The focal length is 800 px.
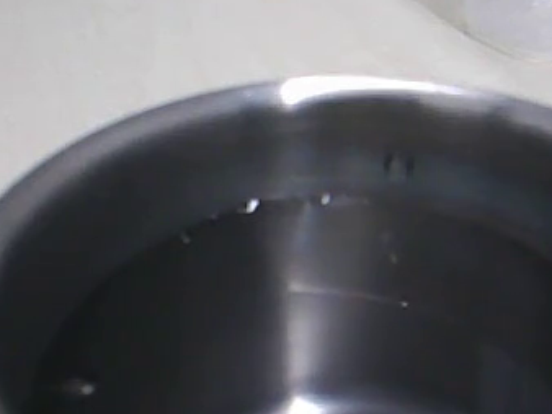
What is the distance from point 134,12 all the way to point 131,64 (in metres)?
0.057

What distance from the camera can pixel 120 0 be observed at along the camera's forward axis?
0.375m

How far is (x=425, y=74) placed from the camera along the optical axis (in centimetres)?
31.5

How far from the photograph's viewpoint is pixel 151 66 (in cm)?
31.6

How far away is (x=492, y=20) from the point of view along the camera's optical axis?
33.0cm

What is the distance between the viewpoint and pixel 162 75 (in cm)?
30.9

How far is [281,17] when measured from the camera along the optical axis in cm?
36.4

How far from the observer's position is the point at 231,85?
0.993ft

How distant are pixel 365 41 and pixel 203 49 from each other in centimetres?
6.9

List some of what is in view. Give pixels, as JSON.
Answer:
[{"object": "water", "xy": [332, 310]}]

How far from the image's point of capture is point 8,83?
300 millimetres

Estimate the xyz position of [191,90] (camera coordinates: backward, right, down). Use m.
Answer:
(-0.299, -0.031, -0.043)

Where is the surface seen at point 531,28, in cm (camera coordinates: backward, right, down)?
(-32.3, 10.4, -7.3)
